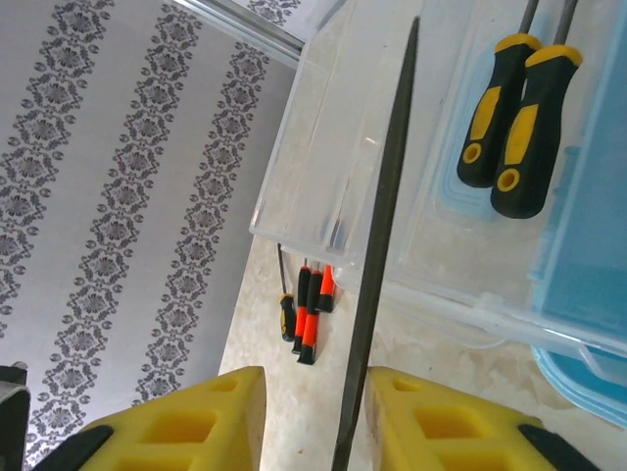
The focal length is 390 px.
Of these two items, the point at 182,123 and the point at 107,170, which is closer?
the point at 107,170

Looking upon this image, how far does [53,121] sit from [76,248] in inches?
7.71

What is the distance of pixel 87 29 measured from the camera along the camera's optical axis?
597mm

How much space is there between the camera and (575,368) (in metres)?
0.115

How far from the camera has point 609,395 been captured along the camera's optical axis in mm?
106

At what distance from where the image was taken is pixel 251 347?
52.5 centimetres

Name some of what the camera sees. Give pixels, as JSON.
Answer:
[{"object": "shaft", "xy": [378, 246]}]

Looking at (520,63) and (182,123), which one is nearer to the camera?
(520,63)

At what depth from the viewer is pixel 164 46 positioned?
64.9 centimetres

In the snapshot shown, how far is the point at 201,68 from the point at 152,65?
3.21 inches

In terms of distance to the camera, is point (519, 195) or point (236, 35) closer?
point (519, 195)

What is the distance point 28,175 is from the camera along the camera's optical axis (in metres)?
0.563

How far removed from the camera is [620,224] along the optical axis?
0.130 metres

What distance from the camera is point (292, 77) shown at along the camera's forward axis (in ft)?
2.492

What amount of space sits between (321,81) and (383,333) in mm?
397

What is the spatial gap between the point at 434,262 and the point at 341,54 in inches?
14.51

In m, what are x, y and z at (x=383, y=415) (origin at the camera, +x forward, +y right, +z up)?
(0.072, 0.013, -0.033)

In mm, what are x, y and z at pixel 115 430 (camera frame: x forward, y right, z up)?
(62, -32, -31)
